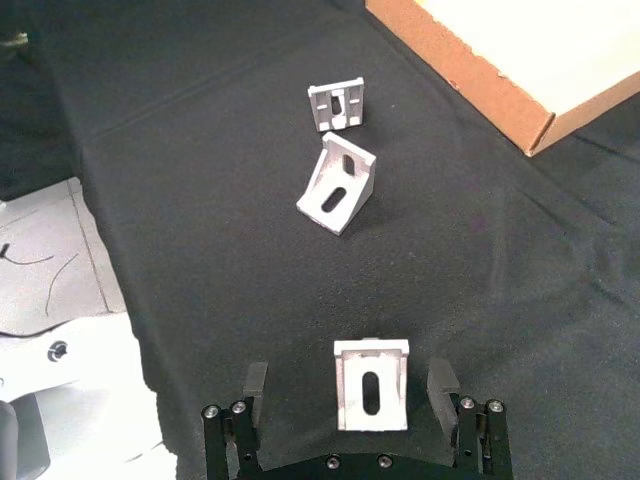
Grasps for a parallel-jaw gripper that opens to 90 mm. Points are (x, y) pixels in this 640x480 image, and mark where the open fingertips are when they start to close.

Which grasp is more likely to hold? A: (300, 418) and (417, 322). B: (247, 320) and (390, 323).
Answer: A

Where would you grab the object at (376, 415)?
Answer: [[317, 389], [423, 388]]

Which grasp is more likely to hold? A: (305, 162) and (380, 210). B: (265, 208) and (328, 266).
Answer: A

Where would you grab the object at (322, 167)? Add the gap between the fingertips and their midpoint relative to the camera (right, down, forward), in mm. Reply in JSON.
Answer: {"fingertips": [[305, 166], [374, 212]], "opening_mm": 57, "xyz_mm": [13, -34, 257]}

